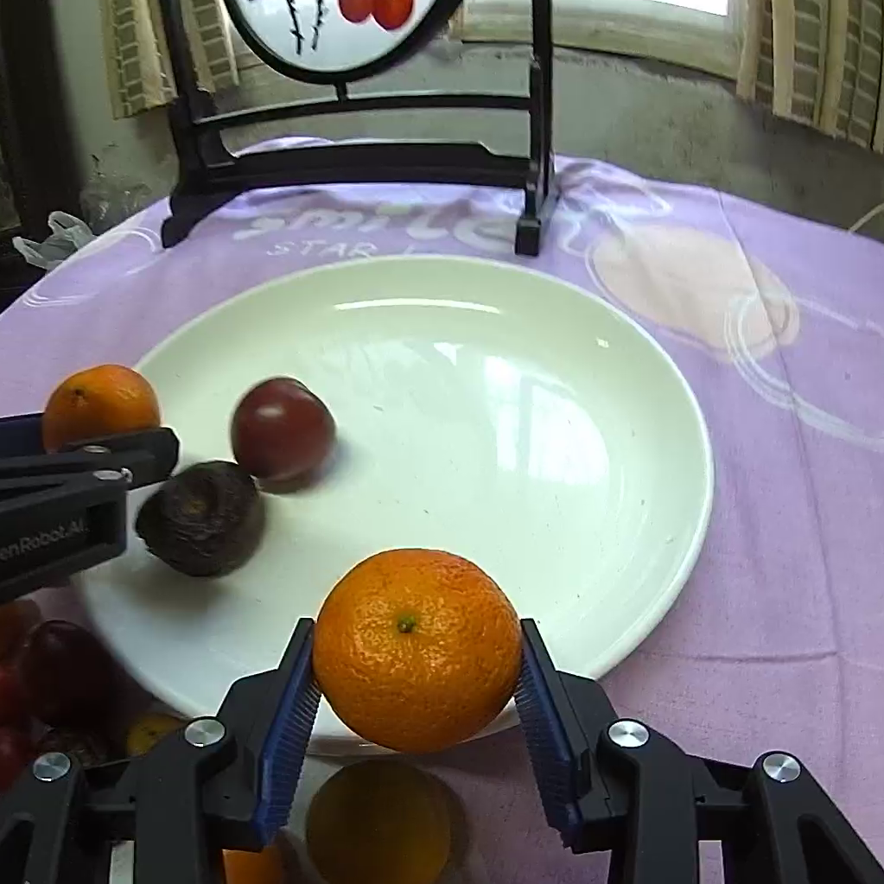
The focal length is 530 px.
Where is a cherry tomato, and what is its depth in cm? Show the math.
Pixel: (283, 426)
Endpoints: (242, 399), (318, 467)
Span in pixels = √((318 − 242)² + (467 − 399)²) = 102 px
True span ≈ 3.9 cm
Distance from the camera = focal length × true span ÷ span in pixels = 530 × 3.9 ÷ 102 = 20.3 cm
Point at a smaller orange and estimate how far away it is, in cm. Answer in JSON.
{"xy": [104, 398], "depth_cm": 15.3}
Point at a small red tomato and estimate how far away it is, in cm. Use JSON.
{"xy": [4, 753], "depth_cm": 12.5}
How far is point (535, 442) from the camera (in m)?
0.22
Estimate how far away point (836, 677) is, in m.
0.14
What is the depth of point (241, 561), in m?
0.19
